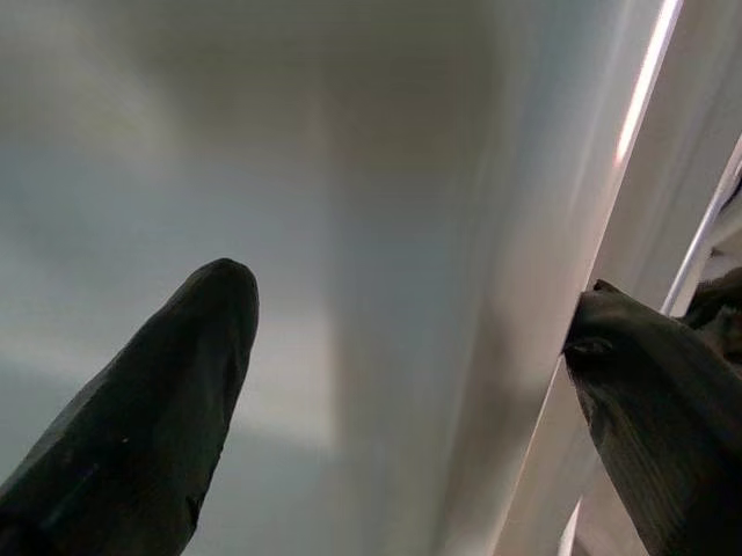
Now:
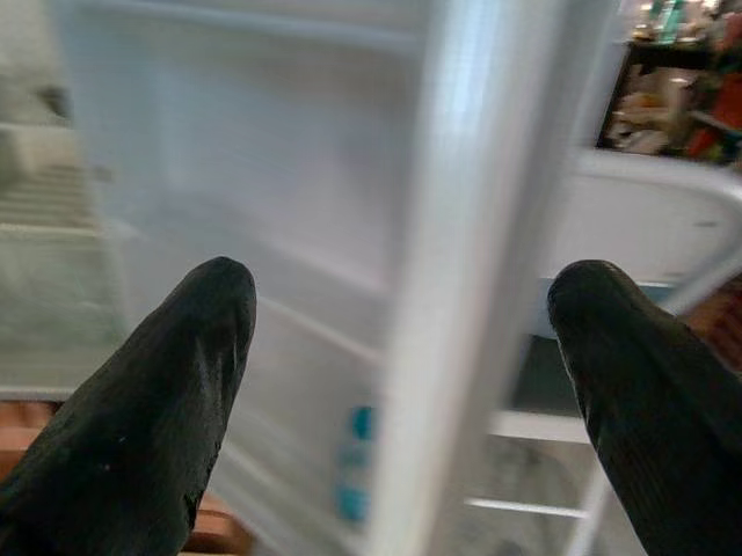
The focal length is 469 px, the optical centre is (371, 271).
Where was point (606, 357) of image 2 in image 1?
on the gripper
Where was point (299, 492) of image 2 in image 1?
out of view
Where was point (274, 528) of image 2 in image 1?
out of view
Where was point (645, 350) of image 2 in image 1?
on the gripper
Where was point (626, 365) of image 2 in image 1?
on the gripper
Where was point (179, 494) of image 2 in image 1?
on the gripper
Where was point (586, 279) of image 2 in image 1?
on the gripper
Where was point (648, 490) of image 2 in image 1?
on the gripper
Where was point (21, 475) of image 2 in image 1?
on the gripper
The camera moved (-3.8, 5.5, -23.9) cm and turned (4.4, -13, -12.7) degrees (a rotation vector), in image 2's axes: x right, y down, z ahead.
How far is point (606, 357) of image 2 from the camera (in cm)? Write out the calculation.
Match in image 1: it moves with the camera, so can't triangulate
Depth by eye ≈ 8.0 cm
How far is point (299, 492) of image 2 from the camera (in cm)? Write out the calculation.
Match in image 1: out of view, so can't triangulate
Depth by eye ≈ 50.5 cm
